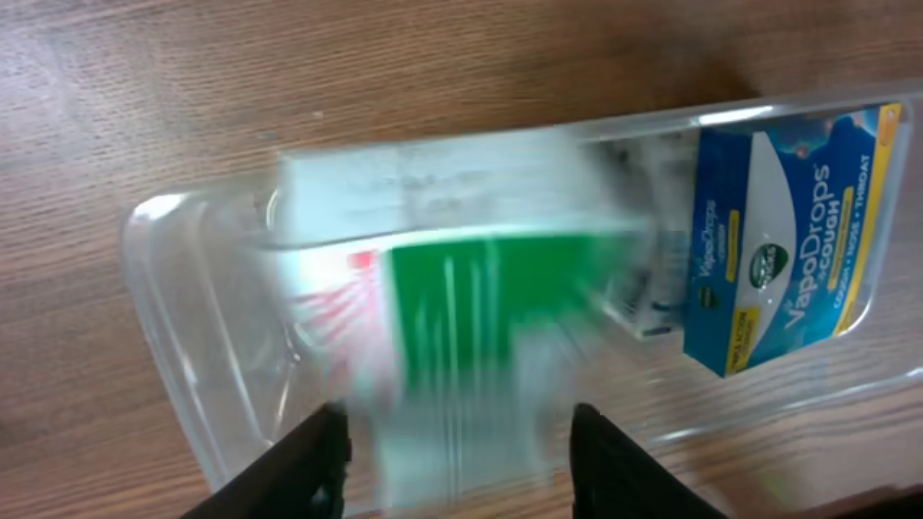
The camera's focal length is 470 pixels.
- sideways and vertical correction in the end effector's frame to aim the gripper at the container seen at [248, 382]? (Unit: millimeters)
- Left: 119 millimetres; down: 103 millimetres.
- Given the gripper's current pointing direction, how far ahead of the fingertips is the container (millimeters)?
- 132 millimetres.
